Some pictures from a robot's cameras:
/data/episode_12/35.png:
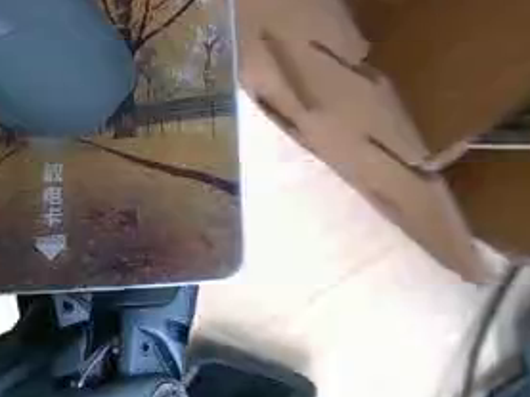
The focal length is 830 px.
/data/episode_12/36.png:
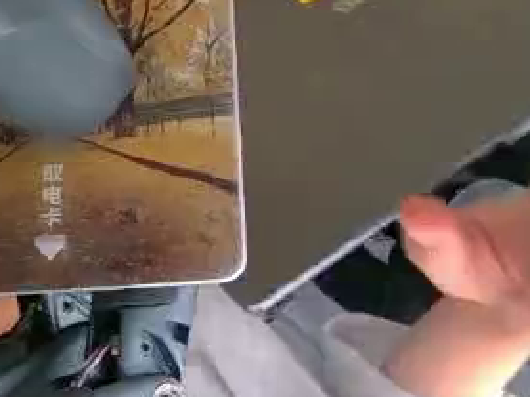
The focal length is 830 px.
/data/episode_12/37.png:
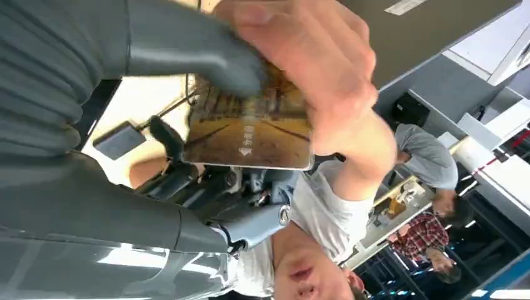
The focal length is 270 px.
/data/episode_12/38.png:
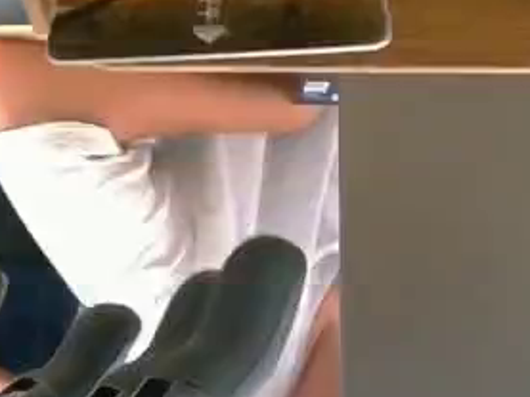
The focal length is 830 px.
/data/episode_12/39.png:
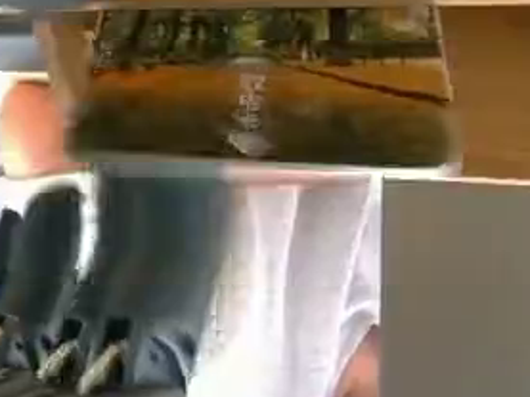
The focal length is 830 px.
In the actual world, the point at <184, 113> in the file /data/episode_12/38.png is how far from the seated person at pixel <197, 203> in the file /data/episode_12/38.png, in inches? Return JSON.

{"value_in": 2.8}

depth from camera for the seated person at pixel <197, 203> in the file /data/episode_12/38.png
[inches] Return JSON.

{"value_in": 25.1}

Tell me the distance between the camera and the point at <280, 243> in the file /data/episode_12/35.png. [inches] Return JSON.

{"value_in": 13.9}

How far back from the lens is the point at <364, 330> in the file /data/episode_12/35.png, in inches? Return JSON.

{"value_in": 16.2}

